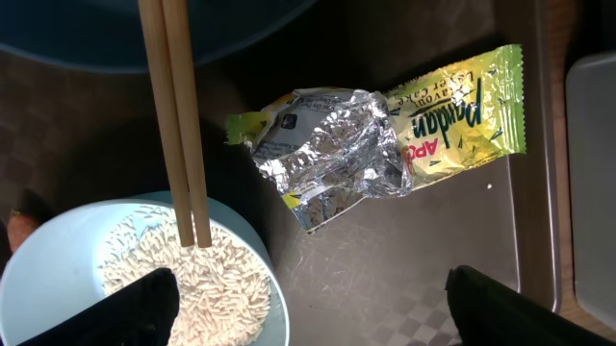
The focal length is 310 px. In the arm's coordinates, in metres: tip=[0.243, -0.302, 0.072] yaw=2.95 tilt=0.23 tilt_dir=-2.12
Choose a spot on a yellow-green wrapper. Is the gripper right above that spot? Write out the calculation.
Yellow-green wrapper: pixel (456, 109)
Spot straight below the gripper: (298, 212)
Error right in the picture ≈ 0.079 m
Error up in the picture ≈ 0.051 m
Picture right, in the arm's axes = (cos(yaw), sin(yaw)) = (cos(2.95), sin(2.95)) = (-0.982, 0.190)
Picture up, in the arm's axes = (-sin(yaw), cos(yaw)) = (-0.190, -0.982)
Move = error right × picture right + error up × picture up = 0.079 × (-0.982, 0.190) + 0.051 × (-0.190, -0.982) = (-0.087, -0.035) m
Goal = tip + move = (0.243, -0.302) + (-0.087, -0.035) = (0.156, -0.337) m
Length of the move = √((-0.087)² + (-0.035)²) = 0.094 m
Lined up (within 0.02 m)? 0.094 ≥ 0.02, so no
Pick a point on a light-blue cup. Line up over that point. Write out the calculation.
Light-blue cup: pixel (52, 283)
Spot straight below the gripper: (298, 212)
Error right in the picture ≈ -0.115 m
Error up in the picture ≈ -0.031 m
Picture right, in the arm's axes = (cos(yaw), sin(yaw)) = (cos(2.95), sin(2.95)) = (-0.982, 0.190)
Picture up, in the arm's axes = (-sin(yaw), cos(yaw)) = (-0.190, -0.982)
Move = error right × picture right + error up × picture up = -0.115 × (-0.982, 0.190) + (-0.031) × (-0.190, -0.982) = (0.119, 0.009) m
Goal = tip + move = (0.243, -0.302) + (0.119, 0.009) = (0.362, -0.293) m
Length of the move = √(0.119² + 0.009²) = 0.119 m
Lined up before moving (within 0.02 m)? 0.119 ≥ 0.02, so no
